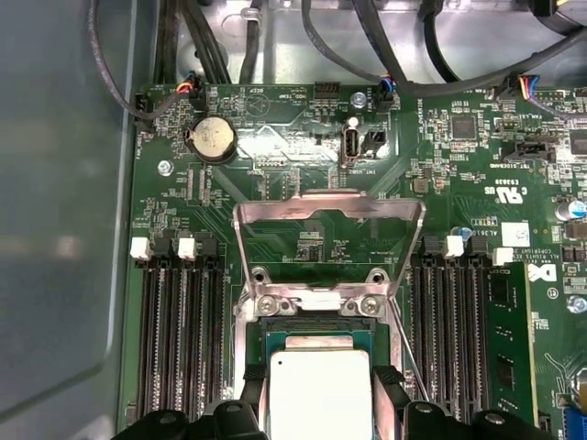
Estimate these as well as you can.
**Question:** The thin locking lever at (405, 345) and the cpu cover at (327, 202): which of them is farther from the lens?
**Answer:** thin locking lever

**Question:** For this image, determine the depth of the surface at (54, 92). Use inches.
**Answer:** 4.9

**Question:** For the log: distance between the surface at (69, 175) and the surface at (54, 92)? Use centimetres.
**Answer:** 2.9

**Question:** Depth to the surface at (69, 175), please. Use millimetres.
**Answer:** 133

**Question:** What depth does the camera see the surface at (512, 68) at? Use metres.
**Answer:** 0.171

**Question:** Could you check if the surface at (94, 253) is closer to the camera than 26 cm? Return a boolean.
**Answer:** True

